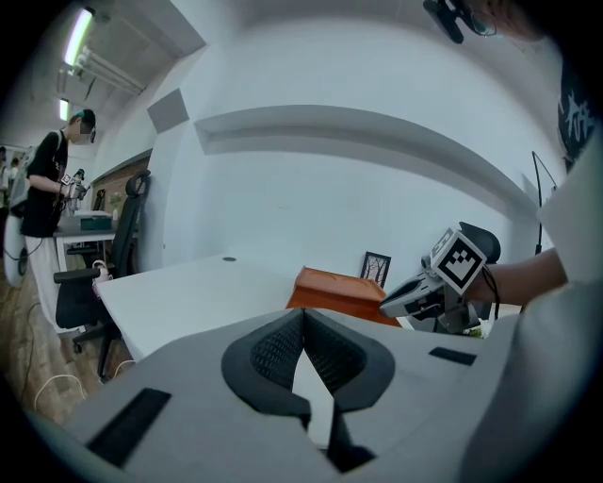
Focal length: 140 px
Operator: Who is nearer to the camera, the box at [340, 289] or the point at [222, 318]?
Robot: the point at [222, 318]
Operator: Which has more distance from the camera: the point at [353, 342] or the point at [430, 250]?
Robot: the point at [430, 250]
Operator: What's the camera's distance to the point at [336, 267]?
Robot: 0.691 m
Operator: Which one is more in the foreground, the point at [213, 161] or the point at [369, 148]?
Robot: the point at [369, 148]
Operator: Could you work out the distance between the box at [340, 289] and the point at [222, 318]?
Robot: 0.307 m
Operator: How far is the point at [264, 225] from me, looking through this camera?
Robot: 0.743 m
